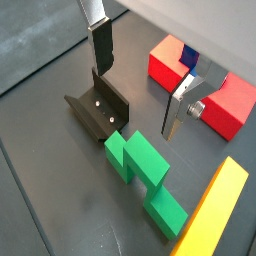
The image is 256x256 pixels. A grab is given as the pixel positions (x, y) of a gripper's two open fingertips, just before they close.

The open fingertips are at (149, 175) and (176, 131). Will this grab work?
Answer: No

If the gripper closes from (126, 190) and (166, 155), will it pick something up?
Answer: Yes

